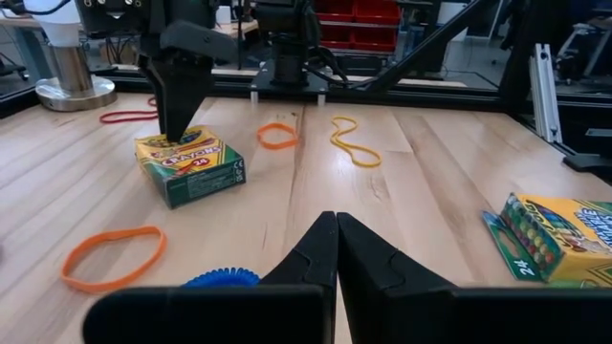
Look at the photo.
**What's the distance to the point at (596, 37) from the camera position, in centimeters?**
332.1 centimeters

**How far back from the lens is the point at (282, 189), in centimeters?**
28.9 centimeters

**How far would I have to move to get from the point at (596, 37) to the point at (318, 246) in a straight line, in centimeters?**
473.7 centimeters

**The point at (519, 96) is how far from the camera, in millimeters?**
489 millimeters

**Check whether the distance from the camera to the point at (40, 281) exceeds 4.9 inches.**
yes

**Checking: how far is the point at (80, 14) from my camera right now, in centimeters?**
24.7 centimeters

